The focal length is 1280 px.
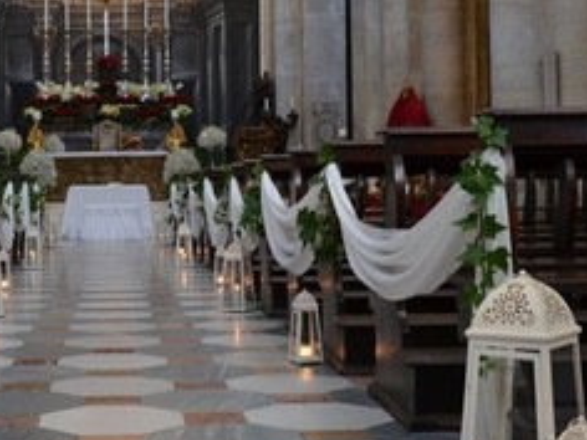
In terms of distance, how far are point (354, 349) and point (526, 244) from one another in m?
1.07

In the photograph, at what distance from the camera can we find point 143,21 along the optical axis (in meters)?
31.7

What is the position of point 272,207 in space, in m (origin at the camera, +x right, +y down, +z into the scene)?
(-0.15, -0.09, 8.77)

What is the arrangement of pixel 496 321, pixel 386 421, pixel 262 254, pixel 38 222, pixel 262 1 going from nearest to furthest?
1. pixel 496 321
2. pixel 386 421
3. pixel 262 254
4. pixel 38 222
5. pixel 262 1

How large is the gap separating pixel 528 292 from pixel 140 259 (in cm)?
1330

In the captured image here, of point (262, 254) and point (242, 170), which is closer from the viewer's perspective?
point (262, 254)

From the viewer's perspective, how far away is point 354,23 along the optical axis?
1821 cm

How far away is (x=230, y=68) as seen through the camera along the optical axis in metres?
29.3

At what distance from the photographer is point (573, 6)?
1128cm

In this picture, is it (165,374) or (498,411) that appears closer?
(498,411)

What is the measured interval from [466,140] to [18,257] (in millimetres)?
11115

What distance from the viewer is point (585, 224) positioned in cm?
849

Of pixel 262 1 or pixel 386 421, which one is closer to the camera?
pixel 386 421

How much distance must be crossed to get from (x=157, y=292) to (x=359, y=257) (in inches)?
251

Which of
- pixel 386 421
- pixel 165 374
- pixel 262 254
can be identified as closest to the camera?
pixel 386 421

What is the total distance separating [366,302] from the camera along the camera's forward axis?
7839 millimetres

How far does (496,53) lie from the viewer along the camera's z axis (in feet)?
40.7

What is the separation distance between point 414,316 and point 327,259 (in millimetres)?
1198

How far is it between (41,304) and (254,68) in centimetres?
1887

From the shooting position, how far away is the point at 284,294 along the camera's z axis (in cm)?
1008

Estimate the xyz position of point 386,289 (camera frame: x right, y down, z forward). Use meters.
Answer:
(0.39, 0.29, 5.51)

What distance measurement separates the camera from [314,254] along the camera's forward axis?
24.4ft

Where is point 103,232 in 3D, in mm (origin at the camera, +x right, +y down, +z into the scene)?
(-3342, 223, 22365)
